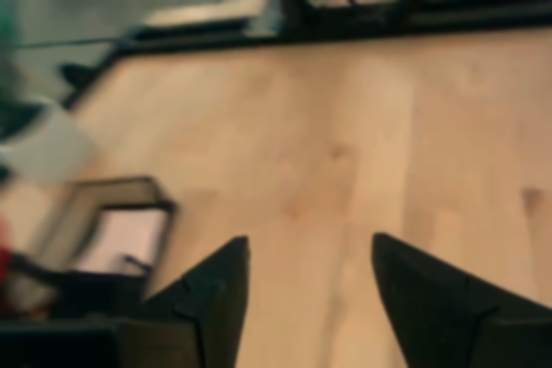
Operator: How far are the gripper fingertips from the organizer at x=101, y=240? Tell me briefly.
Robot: Measured from the fingertips, the organizer at x=101, y=240 is 31.7 cm away.
